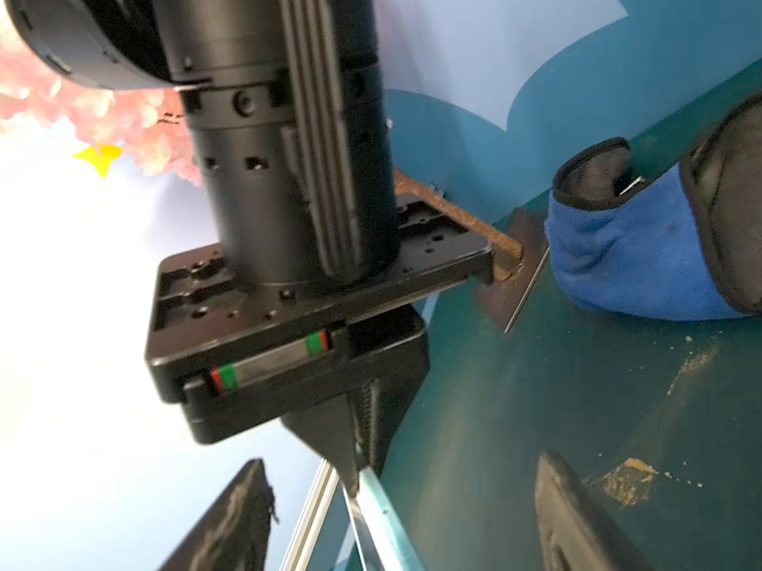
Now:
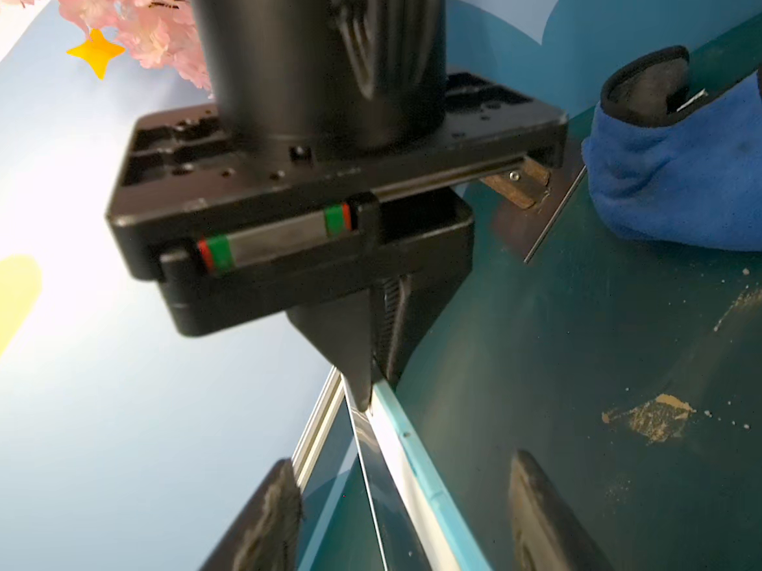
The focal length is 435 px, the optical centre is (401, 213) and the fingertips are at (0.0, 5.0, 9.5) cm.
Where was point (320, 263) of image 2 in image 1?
[305, 378]
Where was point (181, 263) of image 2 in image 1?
[199, 388]
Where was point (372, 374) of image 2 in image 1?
[357, 462]
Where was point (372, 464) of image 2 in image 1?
[366, 549]
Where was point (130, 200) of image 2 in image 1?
[161, 343]
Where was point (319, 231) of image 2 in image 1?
[303, 354]
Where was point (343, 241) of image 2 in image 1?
[321, 359]
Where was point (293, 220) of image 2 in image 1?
[282, 348]
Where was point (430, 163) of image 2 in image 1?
[385, 294]
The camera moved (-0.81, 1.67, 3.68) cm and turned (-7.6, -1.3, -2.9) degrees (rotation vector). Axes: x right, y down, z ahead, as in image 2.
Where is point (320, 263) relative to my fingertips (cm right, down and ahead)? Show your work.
Match in image 1: (305, 378)
Lens distortion: small, but non-square pixels can throw off triangulation
Depth ≈ 8.9 cm
Right of the camera = (x - centre x) * depth / focal length = (320 - 401) * 8.9 / 435 = -1.7 cm
Down from the camera = (y - centre y) * depth / focal length = (263 - 213) * 8.9 / 435 = 1.0 cm
Offset = (right, down, depth) - fingertips = (-1.7, 1.0, 8.9) - (0.0, 5.0, 9.5) = (-1.7, -4.0, -0.6) cm
Is that point where the fingertips would close? no
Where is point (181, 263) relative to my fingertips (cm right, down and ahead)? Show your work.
Match in image 1: (199, 388)
Lens distortion: small, but non-square pixels can throw off triangulation
Depth ≈ 7.8 cm
Right of the camera = (x - centre x) * depth / focal length = (181 - 401) * 7.8 / 435 = -3.9 cm
Down from the camera = (y - centre y) * depth / focal length = (263 - 213) * 7.8 / 435 = 0.9 cm
Offset = (right, down, depth) - fingertips = (-3.9, 0.9, 7.8) - (0.0, 5.0, 9.5) = (-3.9, -4.1, -1.7) cm
Is that point where the fingertips would close? no
